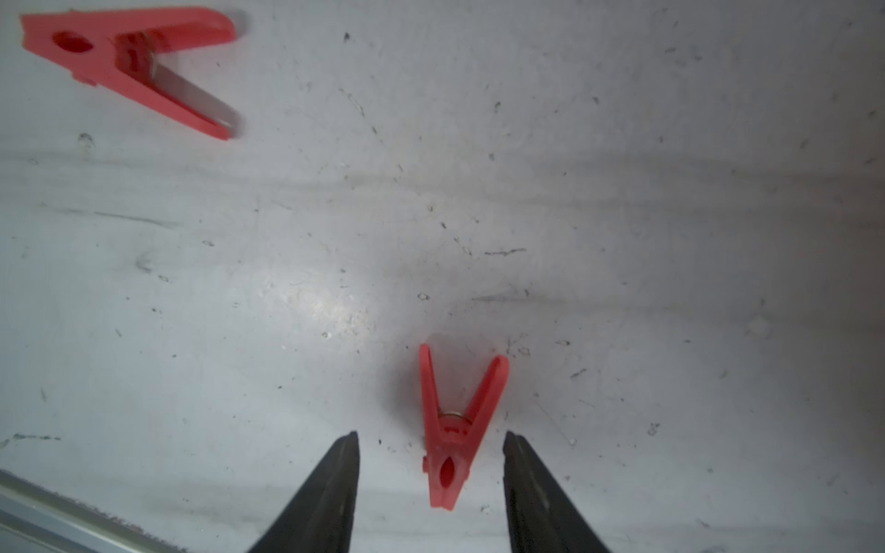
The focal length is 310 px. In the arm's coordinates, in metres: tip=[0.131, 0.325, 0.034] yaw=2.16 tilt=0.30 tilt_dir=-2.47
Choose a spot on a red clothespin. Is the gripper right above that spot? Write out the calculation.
Red clothespin: at (106, 44)
Spot straight below the gripper: (436, 421)
Gap right in the image ≈ -0.097 m
Gap up in the image ≈ 0.112 m
Image right, in the arm's axes = (cos(yaw), sin(yaw)) = (cos(2.16), sin(2.16)) = (-0.556, 0.831)
Image up, in the arm's axes = (-sin(yaw), cos(yaw)) = (-0.831, -0.556)
Move = gap right * image right + gap up * image up = -0.097 * (-0.556, 0.831) + 0.112 * (-0.831, -0.556) = (-0.039, -0.143) m
Target = tip + move = (0.131, 0.325) + (-0.039, -0.143) = (0.092, 0.182) m
Distance to move = sqrt((-0.039)^2 + (-0.143)^2) = 0.148 m
Lined up (within 0.02 m)? 0.148 >= 0.02, so no
